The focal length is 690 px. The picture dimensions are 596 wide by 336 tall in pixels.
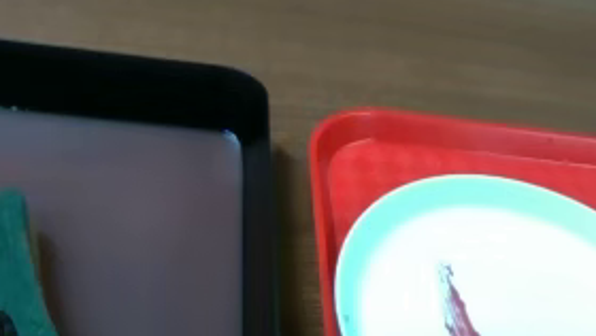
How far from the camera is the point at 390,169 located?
395 mm

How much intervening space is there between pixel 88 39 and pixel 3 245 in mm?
208

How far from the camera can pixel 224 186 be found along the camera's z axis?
36.0cm

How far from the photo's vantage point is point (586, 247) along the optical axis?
14.18 inches

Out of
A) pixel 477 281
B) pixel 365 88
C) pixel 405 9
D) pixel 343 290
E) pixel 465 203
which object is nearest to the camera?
pixel 343 290

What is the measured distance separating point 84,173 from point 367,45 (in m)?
0.240

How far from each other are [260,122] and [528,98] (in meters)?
0.229

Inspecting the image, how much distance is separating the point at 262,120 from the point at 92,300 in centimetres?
12.3

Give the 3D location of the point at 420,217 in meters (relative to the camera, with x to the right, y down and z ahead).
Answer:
(0.064, 0.025, 0.356)

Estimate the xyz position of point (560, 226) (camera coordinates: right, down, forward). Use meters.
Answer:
(0.143, 0.032, 0.367)

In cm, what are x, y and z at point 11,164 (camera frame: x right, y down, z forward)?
(-13.5, -0.2, 34.7)

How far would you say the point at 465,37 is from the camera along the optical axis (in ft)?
1.810

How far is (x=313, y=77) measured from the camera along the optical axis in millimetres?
461

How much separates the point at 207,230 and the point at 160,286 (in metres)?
0.039

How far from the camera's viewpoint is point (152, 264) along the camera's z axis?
315 millimetres

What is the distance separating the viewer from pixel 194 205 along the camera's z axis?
1.135 ft

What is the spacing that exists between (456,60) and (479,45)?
4.1 centimetres

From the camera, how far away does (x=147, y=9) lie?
1.608ft

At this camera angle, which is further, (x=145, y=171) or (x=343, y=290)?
(x=145, y=171)

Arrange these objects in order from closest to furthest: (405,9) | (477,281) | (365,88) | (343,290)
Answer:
1. (343,290)
2. (477,281)
3. (365,88)
4. (405,9)

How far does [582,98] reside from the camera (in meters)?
0.508

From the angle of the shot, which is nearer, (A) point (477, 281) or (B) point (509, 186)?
(A) point (477, 281)
